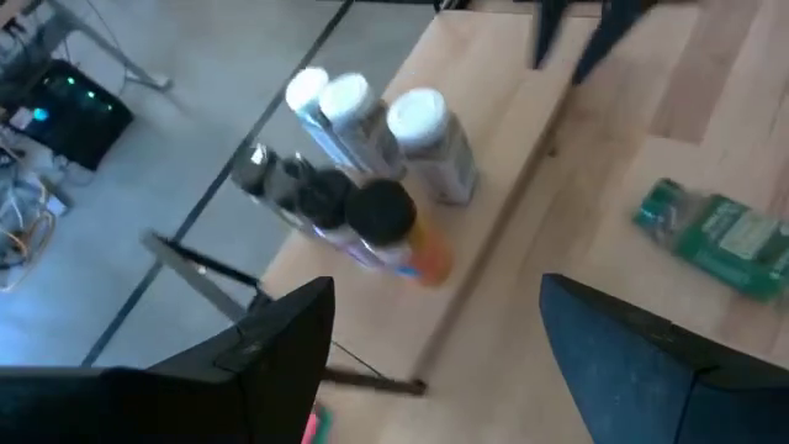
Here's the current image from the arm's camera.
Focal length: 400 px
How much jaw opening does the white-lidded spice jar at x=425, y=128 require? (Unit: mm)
A grasp on the white-lidded spice jar at x=425, y=128 requires a jaw opening of about 51 mm.
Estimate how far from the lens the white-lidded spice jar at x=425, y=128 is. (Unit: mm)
The white-lidded spice jar at x=425, y=128 is at a depth of 276 mm.
